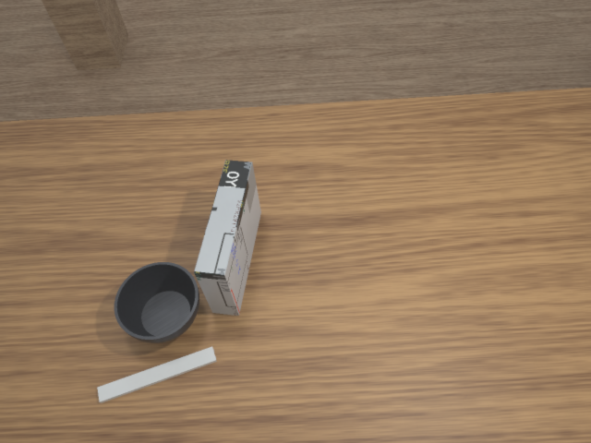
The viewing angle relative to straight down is 33 degrees.
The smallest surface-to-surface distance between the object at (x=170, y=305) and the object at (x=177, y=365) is 2.1 cm.
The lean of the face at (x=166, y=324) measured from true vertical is 90 degrees.
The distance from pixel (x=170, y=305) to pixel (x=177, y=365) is 7.3 cm.
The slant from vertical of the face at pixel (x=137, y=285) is 15 degrees.
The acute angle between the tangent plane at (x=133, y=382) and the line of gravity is 90 degrees.
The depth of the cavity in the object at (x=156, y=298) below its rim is 4.0 cm.
